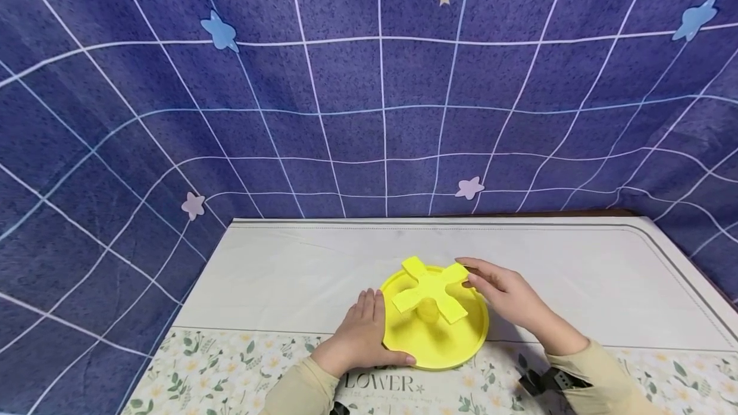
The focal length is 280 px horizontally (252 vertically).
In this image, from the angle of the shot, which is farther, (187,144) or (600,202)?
(600,202)

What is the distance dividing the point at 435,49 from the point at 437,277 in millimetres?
367

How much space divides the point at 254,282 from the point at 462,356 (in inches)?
16.68

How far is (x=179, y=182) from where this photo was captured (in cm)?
58.4

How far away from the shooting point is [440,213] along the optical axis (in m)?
0.689

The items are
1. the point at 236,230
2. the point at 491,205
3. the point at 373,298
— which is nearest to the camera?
the point at 373,298

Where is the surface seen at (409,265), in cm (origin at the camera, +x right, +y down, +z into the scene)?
(6.7, 10.6, 46.3)

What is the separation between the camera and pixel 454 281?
1.420ft

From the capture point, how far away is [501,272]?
1.305ft

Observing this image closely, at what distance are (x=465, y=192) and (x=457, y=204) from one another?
49 millimetres

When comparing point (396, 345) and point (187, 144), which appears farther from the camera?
point (187, 144)

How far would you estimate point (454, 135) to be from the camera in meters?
0.512

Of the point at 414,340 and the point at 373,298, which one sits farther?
the point at 373,298

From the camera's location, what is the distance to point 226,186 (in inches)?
25.49

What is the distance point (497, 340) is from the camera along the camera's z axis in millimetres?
460

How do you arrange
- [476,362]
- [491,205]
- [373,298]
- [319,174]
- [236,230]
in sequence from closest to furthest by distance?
[476,362], [373,298], [319,174], [491,205], [236,230]

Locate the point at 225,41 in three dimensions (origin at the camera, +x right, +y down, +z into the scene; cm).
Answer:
(-19.6, -25.2, 39.6)

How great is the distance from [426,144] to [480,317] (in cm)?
35.2

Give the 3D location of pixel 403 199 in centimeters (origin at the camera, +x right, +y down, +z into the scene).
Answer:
(8.0, -2.0, 64.1)

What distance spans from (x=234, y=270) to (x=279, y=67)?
462 millimetres

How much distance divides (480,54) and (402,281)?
16.79 inches

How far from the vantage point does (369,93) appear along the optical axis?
17.44 inches

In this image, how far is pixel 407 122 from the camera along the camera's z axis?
48.7 cm
